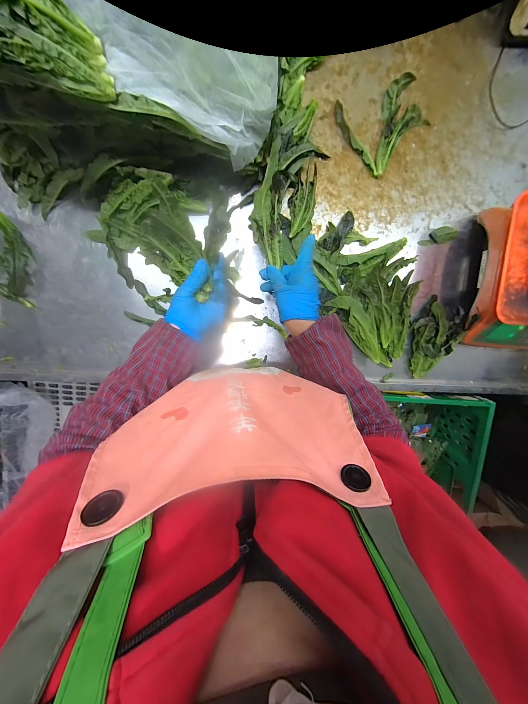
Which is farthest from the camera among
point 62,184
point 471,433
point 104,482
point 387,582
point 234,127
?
point 471,433

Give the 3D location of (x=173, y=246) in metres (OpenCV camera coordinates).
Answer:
(-0.145, -0.169, 0.364)

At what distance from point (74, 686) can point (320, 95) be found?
0.80 m

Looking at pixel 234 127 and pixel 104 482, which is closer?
pixel 104 482

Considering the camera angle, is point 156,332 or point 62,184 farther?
point 62,184

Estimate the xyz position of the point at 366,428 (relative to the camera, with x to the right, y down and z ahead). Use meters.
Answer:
(0.153, 0.115, 0.342)

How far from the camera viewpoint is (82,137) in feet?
1.24

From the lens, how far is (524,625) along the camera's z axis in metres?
0.13

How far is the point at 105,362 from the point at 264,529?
54.1 centimetres

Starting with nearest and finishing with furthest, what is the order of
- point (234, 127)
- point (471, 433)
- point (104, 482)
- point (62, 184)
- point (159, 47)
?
point (104, 482), point (159, 47), point (234, 127), point (62, 184), point (471, 433)

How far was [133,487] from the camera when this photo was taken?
172 mm

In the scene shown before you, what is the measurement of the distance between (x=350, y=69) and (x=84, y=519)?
2.707ft

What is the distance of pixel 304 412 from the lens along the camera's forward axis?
27.6 centimetres

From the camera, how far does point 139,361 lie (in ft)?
1.07

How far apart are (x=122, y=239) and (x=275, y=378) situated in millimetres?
439

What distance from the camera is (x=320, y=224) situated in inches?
20.05

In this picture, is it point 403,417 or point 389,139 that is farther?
point 403,417

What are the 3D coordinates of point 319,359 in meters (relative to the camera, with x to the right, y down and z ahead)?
(0.085, 0.011, 0.348)

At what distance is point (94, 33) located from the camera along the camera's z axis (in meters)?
0.28

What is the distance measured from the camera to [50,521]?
147 millimetres

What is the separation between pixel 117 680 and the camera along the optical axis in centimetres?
9.2

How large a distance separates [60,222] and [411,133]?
784mm

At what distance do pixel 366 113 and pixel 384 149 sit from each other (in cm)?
8.6
